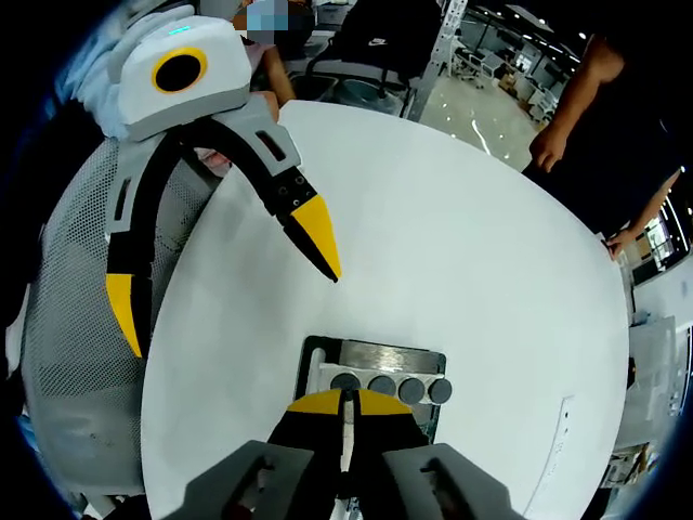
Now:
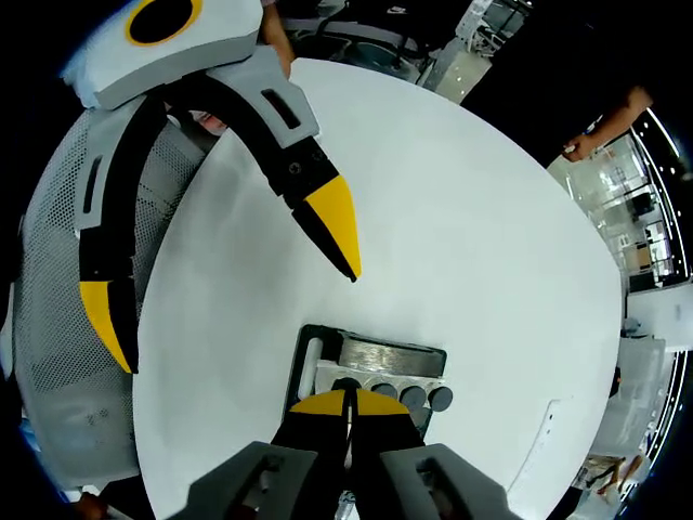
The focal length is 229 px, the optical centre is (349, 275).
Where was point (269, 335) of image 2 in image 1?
[273, 346]
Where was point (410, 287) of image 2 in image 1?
[404, 296]
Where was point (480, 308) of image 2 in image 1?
[475, 311]
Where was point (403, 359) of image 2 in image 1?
[401, 357]
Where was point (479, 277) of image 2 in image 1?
[470, 282]
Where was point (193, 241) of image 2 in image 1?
[203, 264]
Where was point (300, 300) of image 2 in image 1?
[301, 313]
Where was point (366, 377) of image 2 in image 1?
[365, 373]
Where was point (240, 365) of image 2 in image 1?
[247, 376]
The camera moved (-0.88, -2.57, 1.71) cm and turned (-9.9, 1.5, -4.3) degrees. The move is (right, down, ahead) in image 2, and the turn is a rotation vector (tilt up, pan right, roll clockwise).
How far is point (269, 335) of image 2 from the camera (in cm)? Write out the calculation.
Match in image 1: (273, 346)
Lens distortion: small
Without the rotation = (273, 346) rotated by (9.9, -1.5, 4.3) degrees = (266, 299)
Disparity in y = 299 - 335 = -36 px
Pixels from centre = 299 - 275 = 24 px
Depth = (focal length * move down - pixels from centre * move ahead) / disparity = (229 * (-2.57) - 24 * 1.71) / (-36) = (-588.53 - 41.04) / (-36) = -629.57 / (-36) = 17.5 cm
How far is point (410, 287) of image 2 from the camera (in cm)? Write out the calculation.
Match in image 1: (404, 296)
Lens distortion: small
Without the rotation = (404, 296) rotated by (9.9, -1.5, 4.3) degrees = (397, 260)
Disparity in y = 260 - 287 = -27 px
Pixels from centre = 260 - 275 = -15 px
Depth = (focal length * move down - pixels from centre * move ahead) / disparity = (229 * (-2.57) - (-15) * 1.71) / (-27) = (-588.53 - (-25.65)) / (-27) = -562.88 / (-27) = 20.8 cm
